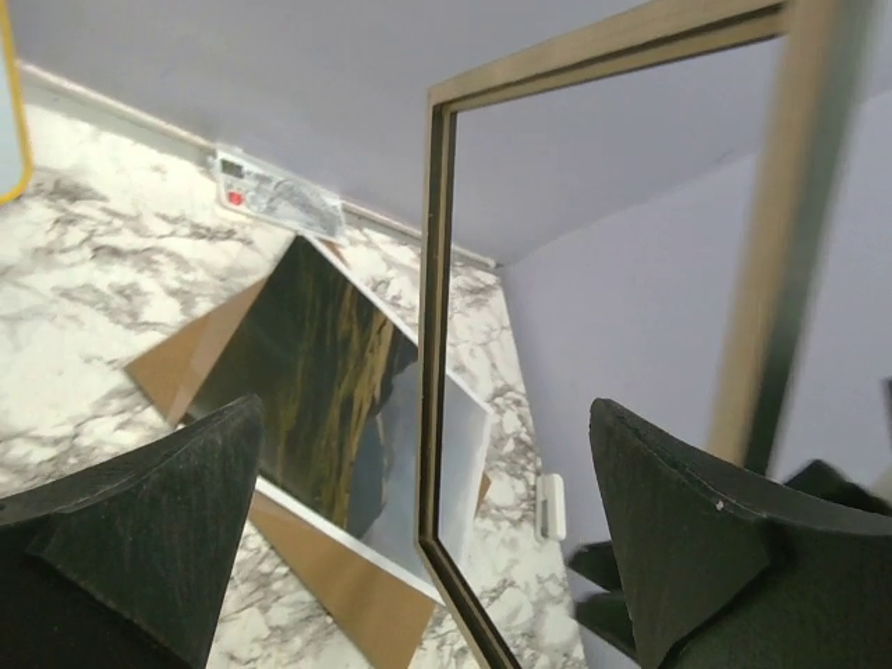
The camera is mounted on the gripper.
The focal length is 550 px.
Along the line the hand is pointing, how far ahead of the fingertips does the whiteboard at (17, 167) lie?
10.2 inches.
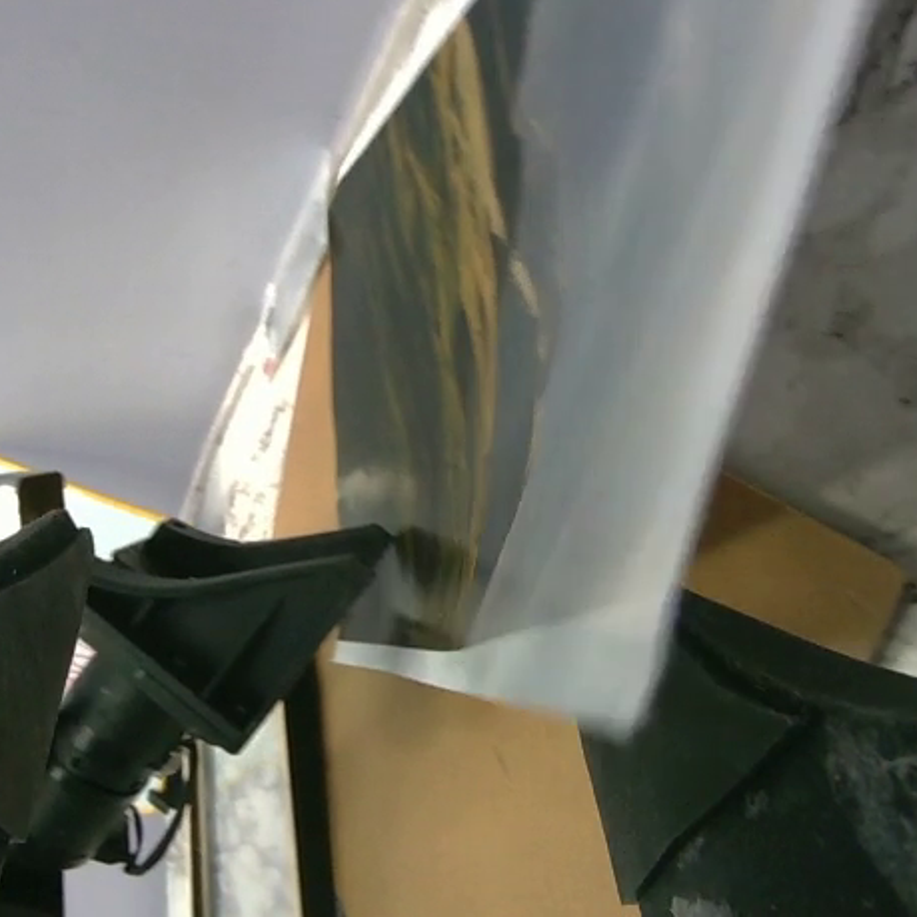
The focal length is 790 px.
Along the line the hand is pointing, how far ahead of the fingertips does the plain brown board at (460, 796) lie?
0.4 inches.
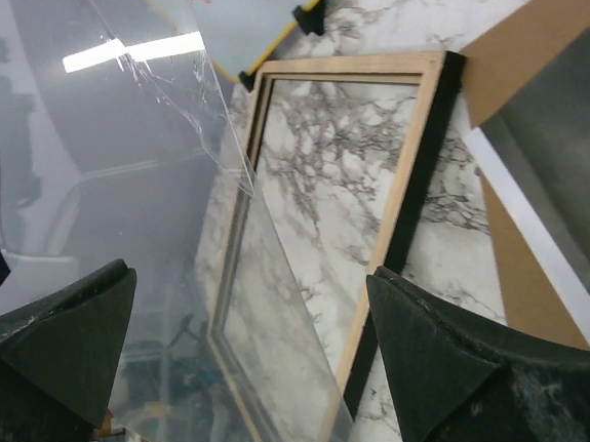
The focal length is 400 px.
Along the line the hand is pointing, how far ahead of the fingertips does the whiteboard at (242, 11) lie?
16.8 inches.
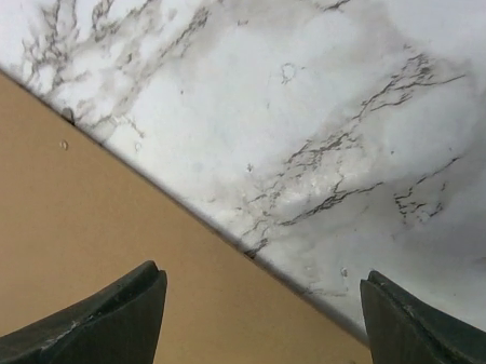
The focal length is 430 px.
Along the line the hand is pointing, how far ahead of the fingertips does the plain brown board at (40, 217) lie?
3.6 inches.
